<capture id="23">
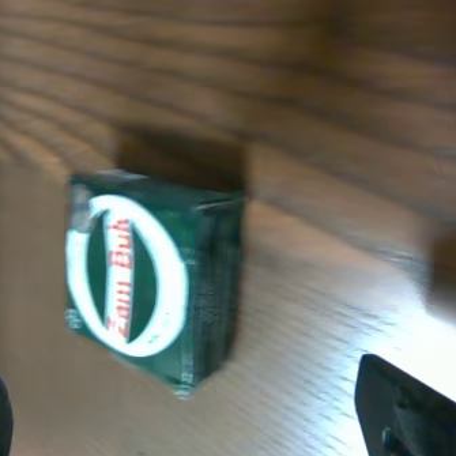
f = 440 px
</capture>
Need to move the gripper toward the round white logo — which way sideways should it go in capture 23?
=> Left
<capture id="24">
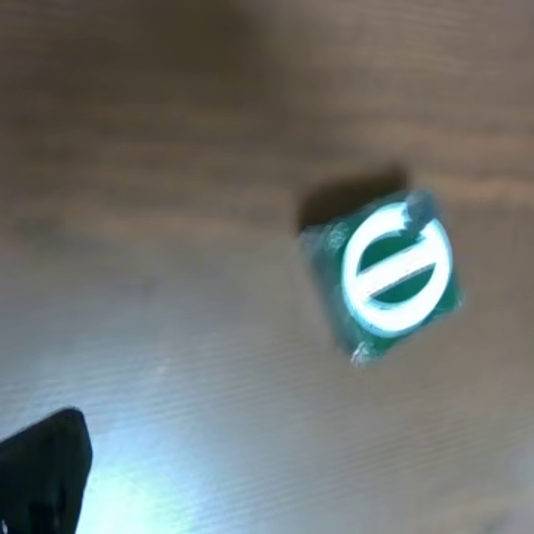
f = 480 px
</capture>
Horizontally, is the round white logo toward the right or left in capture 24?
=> Right
